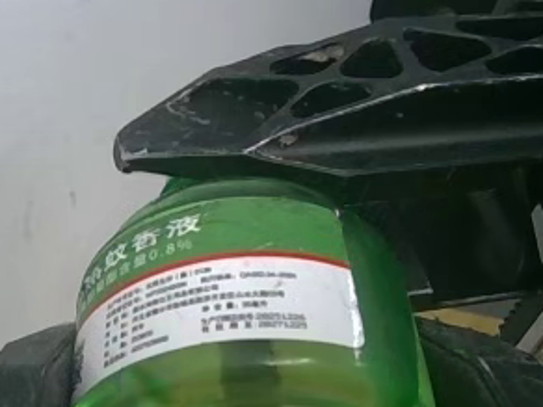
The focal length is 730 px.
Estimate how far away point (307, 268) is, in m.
0.078
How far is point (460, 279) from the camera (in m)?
0.123
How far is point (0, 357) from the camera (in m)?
0.081
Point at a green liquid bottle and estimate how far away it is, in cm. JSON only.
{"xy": [246, 385], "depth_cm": 7.1}
